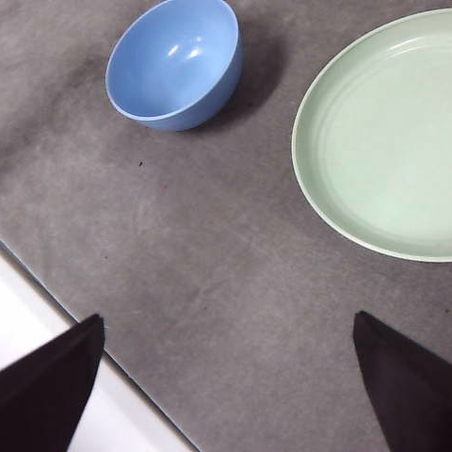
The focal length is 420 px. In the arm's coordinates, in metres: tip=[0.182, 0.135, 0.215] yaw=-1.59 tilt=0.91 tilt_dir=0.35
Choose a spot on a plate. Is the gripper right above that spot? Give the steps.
Plate: pixel (414, 132)
Where the gripper would land: (349, 387)
Error right in the image ≈ 0.071 m
Error up in the image ≈ 0.182 m
Image right, in the arm's axes = (cos(yaw), sin(yaw)) = (cos(-1.59), sin(-1.59)) = (-0.019, -1.000)
Image up, in the arm's axes = (-sin(yaw), cos(yaw)) = (1.000, -0.019)
Move = error right × image right + error up × image up = 0.071 × (-0.019, -1.000) + 0.182 × (1.000, -0.019) = (0.181, -0.074) m
Target = tip + move = (0.182, 0.135) + (0.181, -0.074) = (0.363, 0.061) m
Distance to move = √(0.181² + (-0.074)²) = 0.196 m
Lined up (within 0.02 m)? 0.196 ≥ 0.02, so no
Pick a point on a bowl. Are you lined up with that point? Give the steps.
Bowl: pixel (175, 61)
Where the gripper would land: (349, 387)
Error right in the image ≈ -0.139 m
Error up in the image ≈ 0.322 m
Image right, in the arm's axes = (cos(yaw), sin(yaw)) = (cos(-1.59), sin(-1.59)) = (-0.019, -1.000)
Image up, in the arm's axes = (-sin(yaw), cos(yaw)) = (1.000, -0.019)
Move = error right × image right + error up × image up = -0.139 × (-0.019, -1.000) + 0.322 × (1.000, -0.019) = (0.325, 0.133) m
Target = tip + move = (0.182, 0.135) + (0.325, 0.133) = (0.507, 0.268) m
Distance to move = √(0.325² + 0.133²) = 0.351 m
Lined up (within 0.02 m)? 0.351 ≥ 0.02, so no
